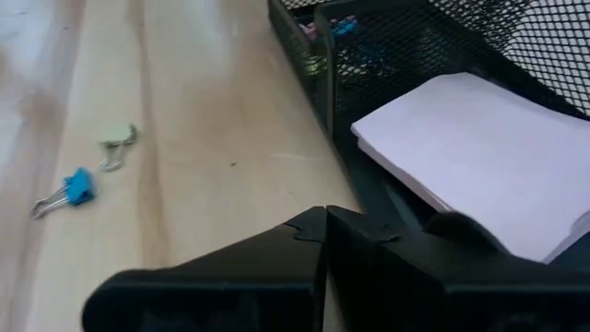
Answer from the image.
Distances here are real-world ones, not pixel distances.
Operator: How far is it from the spot at (466, 274) over to the spot at (302, 224)?
Robot: The straight-line distance between the spot at (466, 274) and the spot at (302, 224) is 4.4 cm.
Operator: camera to the spot at (308, 213) distance pls
Robot: Looking through the camera, the spot at (308, 213) is about 9.5 cm away.
Operator: The spot at (146, 281) to the spot at (260, 242), how far?
Robot: From the spot at (146, 281) to the spot at (260, 242) it is 2.9 cm.
Operator: What is the Euclidean distance between the spot at (171, 314) and the spot at (492, 273)?
Robot: The distance separating the spot at (171, 314) and the spot at (492, 273) is roughly 4.5 cm.
Operator: The spot at (171, 314) is how far from the camera?
Robot: Seen from the camera, the spot at (171, 314) lies at a depth of 3.7 cm.
Operator: Work out how far the spot at (146, 281) is from the camera's viewpoint.
Robot: The photo places the spot at (146, 281) at a depth of 3.7 cm.
Operator: Camera-to-spot at (466, 274) range?
Robot: The spot at (466, 274) sits 4.3 cm from the camera.
